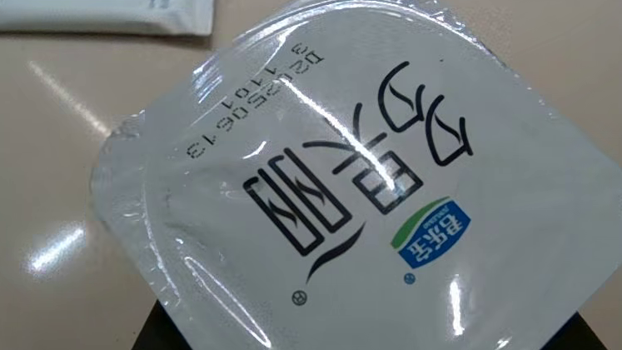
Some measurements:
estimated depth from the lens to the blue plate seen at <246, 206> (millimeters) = no blue plate in this image
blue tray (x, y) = not visible
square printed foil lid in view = yep
